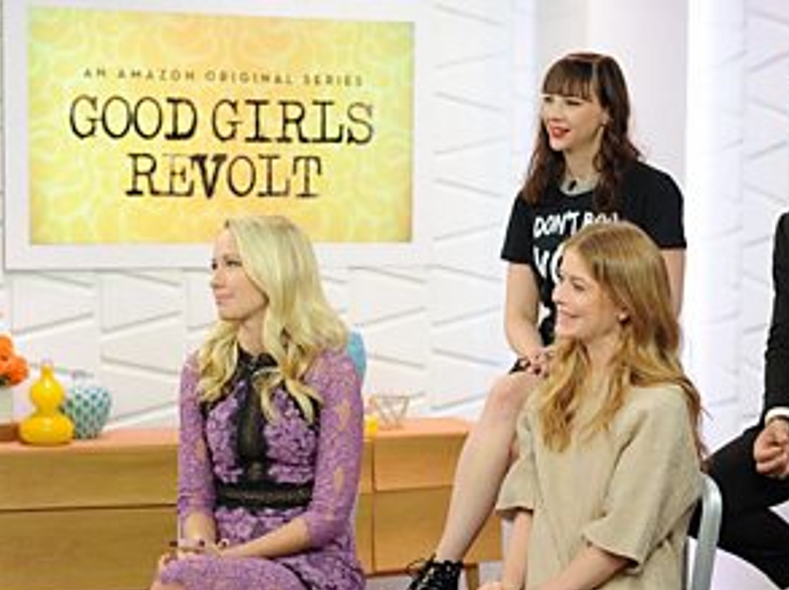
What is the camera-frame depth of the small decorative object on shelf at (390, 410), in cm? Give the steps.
Opposite edges: (368, 402), (410, 402)
Physical size parallel to the image plane ≈ 13.6 cm
Size in the image = 410 - 368 = 42 px
Focal length ≈ 2170 px
Distance = focal length · physical size / size in the image = 2170 · 13.6 / 42 = 702.7 cm
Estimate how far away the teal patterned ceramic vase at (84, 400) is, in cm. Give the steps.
Opposite edges: (84, 370), (84, 439)
Physical size parallel to the image plane ≈ 21.0 cm
Size in the image = 439 - 370 = 69 px
Distance = focal length · physical size / size in the image = 2170 · 21.0 / 69 = 660.4 cm
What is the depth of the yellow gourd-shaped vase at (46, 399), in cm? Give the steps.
Opposite edges: (46, 363), (46, 446)
Physical size parallel to the image plane ≈ 24.8 cm
Size in the image = 446 - 363 = 83 px
Distance = focal length · physical size / size in the image = 2170 · 24.8 / 83 = 648.4 cm
